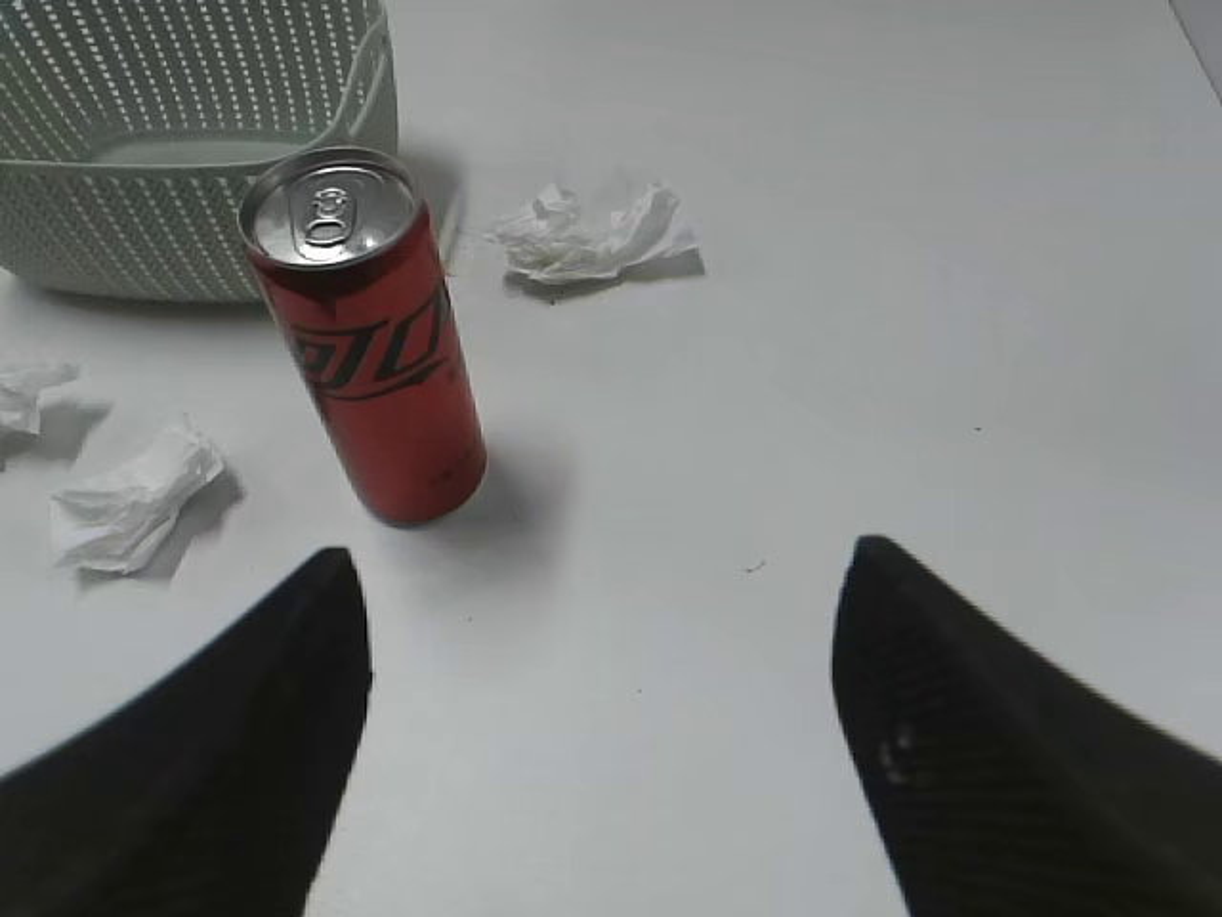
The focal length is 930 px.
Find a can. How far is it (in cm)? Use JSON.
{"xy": [340, 249], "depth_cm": 27.8}
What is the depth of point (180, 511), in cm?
39.4
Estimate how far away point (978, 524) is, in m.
0.376
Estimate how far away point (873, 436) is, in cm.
40.4
